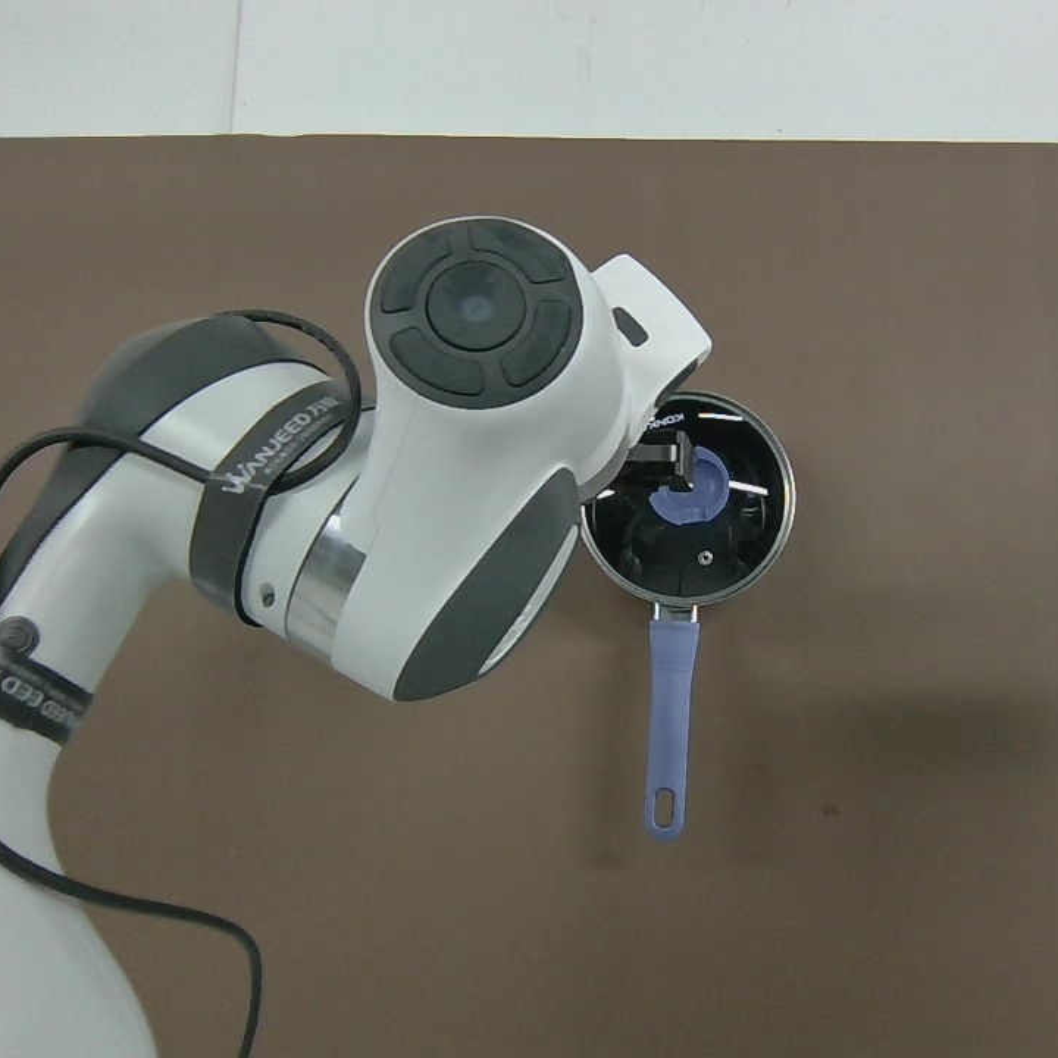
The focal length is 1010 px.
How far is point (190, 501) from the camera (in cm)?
35.7
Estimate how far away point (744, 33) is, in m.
0.96
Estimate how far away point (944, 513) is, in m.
0.89
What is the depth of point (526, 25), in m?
0.95
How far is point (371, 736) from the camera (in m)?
0.85
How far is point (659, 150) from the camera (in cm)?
93.0
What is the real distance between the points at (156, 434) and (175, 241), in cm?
65.3
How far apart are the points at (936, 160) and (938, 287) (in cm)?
12.1
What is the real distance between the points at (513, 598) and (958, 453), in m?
0.62
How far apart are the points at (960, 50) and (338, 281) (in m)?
0.62
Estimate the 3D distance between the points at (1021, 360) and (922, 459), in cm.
12.8
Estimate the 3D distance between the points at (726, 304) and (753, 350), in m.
0.05
